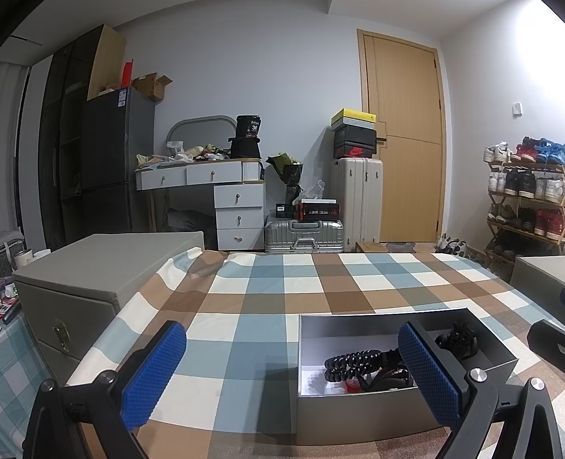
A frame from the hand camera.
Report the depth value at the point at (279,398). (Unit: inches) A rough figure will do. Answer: 7 inches
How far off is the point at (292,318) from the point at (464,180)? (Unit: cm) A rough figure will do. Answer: 236 centimeters
